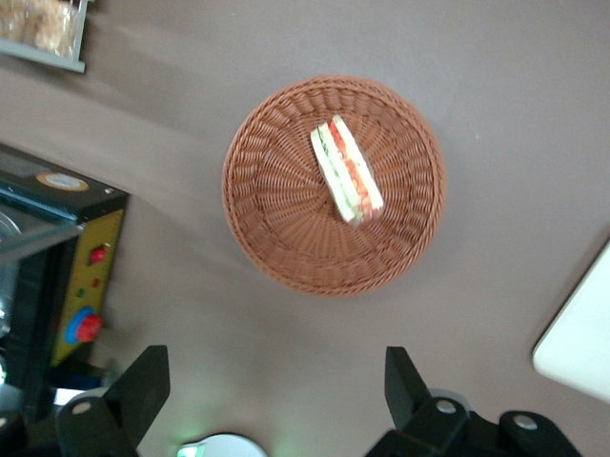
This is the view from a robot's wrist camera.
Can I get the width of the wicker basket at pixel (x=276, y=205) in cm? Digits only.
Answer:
29.2
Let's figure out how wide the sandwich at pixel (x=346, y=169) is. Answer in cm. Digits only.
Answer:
5.3
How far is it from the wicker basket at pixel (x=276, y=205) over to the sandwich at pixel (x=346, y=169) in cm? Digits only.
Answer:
14.0
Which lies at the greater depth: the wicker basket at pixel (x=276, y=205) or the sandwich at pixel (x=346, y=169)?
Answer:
wicker basket
